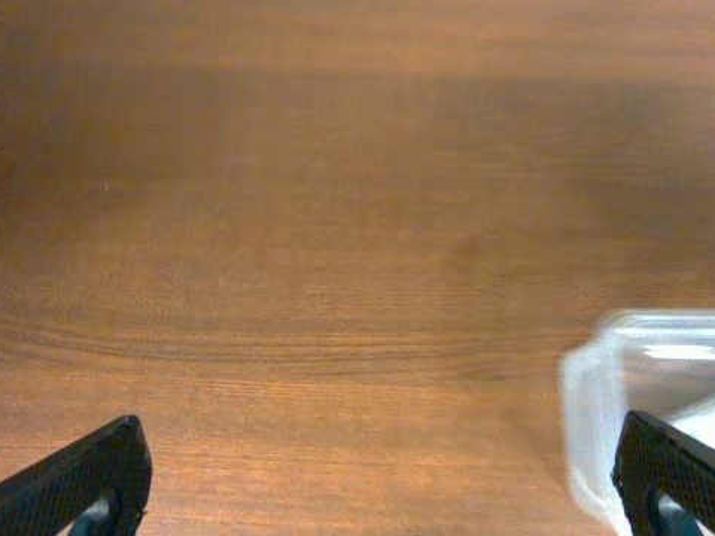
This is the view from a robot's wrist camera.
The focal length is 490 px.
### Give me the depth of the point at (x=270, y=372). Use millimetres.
Roughly 361 mm

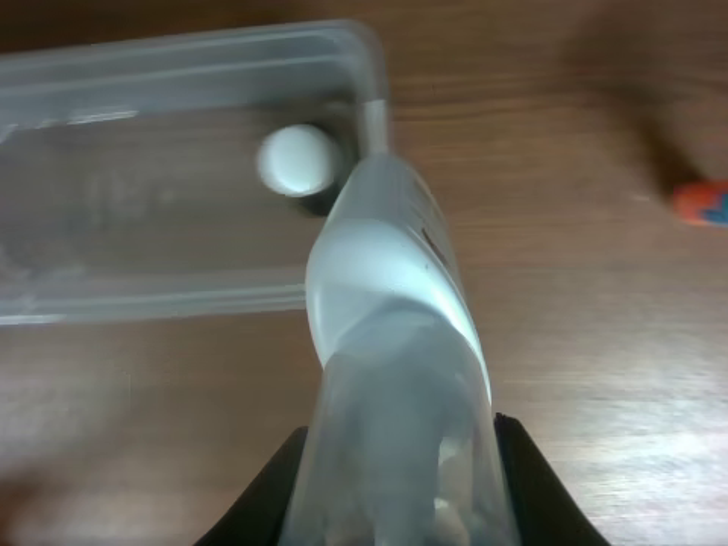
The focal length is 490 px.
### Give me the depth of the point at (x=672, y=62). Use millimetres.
Roughly 299 mm

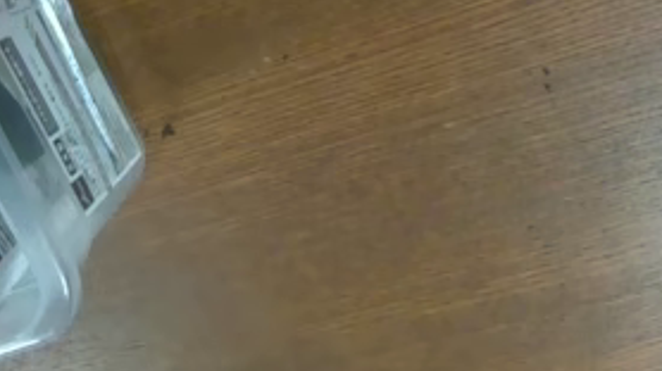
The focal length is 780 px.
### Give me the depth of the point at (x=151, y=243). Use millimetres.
Roughly 319 mm

